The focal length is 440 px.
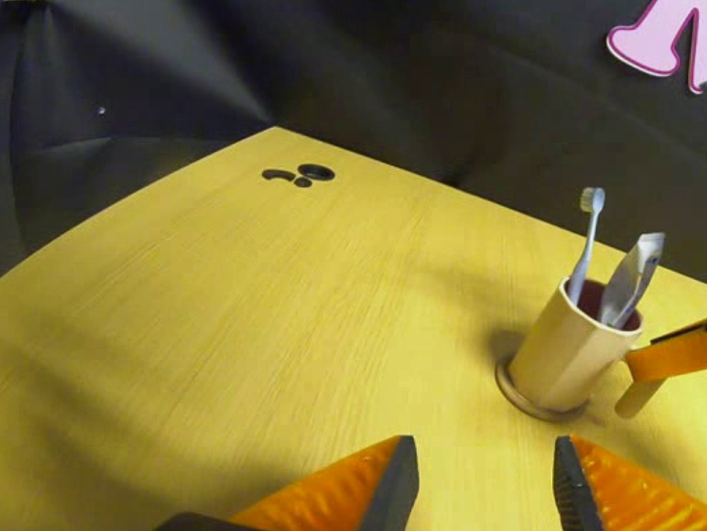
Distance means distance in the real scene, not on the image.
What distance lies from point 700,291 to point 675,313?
0.172 meters

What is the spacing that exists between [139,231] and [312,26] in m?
0.392

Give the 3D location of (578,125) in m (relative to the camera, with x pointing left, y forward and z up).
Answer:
(-0.311, 0.533, 0.233)

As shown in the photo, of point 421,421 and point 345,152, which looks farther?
point 345,152

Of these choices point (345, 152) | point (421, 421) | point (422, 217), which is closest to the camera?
point (421, 421)

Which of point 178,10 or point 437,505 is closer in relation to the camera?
point 437,505

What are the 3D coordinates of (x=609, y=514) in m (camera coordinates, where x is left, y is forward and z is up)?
(-0.061, 0.084, -0.078)

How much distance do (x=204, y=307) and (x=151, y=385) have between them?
0.089 m

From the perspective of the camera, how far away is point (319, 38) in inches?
21.52

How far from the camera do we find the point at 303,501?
0.362 ft

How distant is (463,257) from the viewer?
50.9 centimetres

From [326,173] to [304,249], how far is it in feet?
0.681

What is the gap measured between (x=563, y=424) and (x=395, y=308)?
187 mm

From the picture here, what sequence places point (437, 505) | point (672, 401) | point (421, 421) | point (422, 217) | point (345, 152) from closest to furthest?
point (437, 505), point (421, 421), point (672, 401), point (422, 217), point (345, 152)

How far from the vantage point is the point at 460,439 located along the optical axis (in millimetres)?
279

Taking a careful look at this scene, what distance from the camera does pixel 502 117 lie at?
0.567m

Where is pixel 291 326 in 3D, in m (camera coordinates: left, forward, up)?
(0.051, 0.341, -0.054)

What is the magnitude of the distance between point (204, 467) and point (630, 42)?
679mm

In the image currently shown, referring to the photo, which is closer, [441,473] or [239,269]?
[441,473]

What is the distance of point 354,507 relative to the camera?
10.7 centimetres

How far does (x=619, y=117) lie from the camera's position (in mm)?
500

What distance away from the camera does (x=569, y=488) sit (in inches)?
4.04

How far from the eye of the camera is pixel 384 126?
2.098 ft
